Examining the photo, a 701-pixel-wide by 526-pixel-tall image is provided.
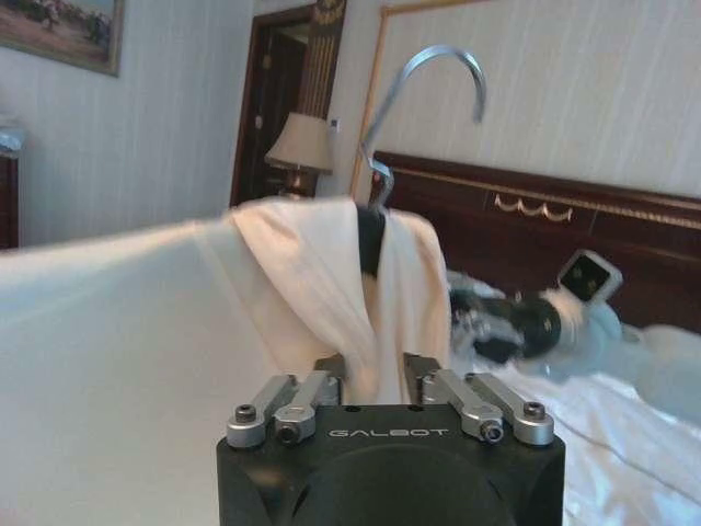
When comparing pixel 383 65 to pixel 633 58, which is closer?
pixel 633 58

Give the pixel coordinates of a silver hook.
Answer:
[386,184]

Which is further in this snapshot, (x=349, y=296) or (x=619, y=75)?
(x=619, y=75)

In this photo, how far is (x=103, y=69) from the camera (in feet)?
9.307

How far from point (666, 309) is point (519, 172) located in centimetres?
76.4

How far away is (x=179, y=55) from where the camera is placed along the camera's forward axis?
3130mm

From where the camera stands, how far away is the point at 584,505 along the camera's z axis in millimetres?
716

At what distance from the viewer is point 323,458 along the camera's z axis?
10.9cm

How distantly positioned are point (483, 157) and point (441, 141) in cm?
25.8

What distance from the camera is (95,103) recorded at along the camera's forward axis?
9.410 feet

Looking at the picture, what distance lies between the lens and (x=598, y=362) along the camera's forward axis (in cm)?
44.5

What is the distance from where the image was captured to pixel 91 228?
120.40 inches

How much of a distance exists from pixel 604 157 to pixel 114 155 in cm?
300.8

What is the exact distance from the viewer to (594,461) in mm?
808

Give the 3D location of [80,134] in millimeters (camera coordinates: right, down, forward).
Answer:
(-1818, -908, 2861)

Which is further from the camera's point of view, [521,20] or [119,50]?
[119,50]

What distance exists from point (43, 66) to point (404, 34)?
86.84 inches

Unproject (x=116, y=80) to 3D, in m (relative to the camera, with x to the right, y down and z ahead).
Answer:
(-1.606, -1.289, 2.913)
